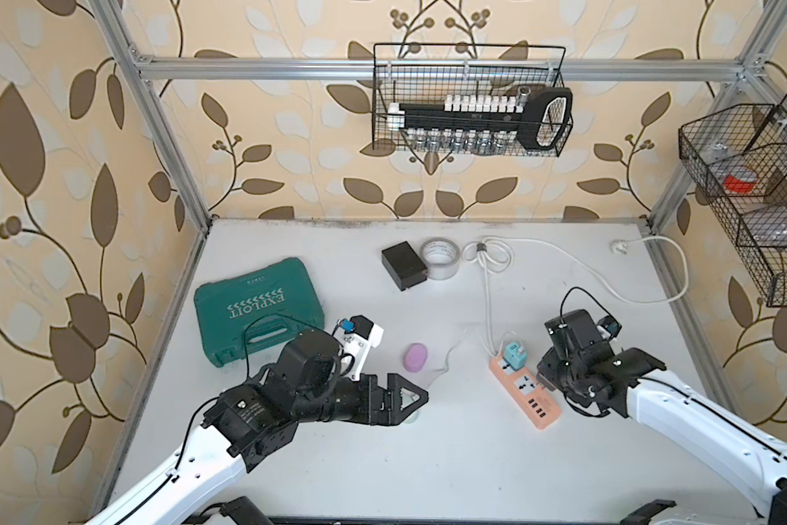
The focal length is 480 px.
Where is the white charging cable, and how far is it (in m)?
(470, 339), 0.998 m
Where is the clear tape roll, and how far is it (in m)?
(441, 256), 1.148 m
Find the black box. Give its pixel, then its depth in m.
(408, 269), 1.079 m
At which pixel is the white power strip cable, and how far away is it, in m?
(618, 247), 1.145 m
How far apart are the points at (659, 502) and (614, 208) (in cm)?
76.5
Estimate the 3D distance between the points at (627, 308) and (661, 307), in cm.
7.9
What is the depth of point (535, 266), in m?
1.130
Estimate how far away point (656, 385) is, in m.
0.557
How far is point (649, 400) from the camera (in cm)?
55.7
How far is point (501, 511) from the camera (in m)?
0.808
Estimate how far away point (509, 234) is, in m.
1.211
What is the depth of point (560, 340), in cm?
68.6
